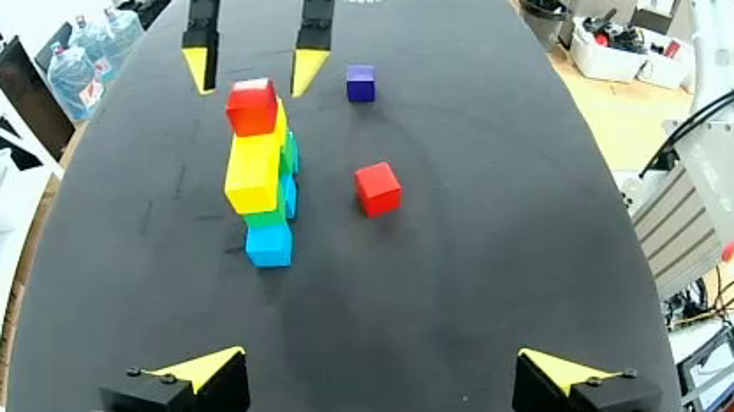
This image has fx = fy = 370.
What width must the gripper clear to close on the red cube at (x=375, y=183)?
=> 36mm
